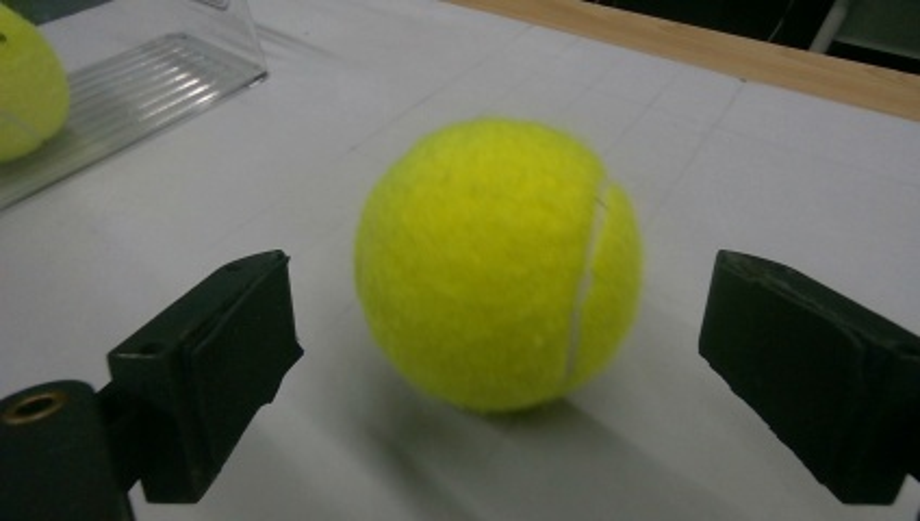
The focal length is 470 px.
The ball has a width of 6.0 cm.
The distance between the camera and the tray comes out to 24.3 cm.
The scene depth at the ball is 8.3 cm.
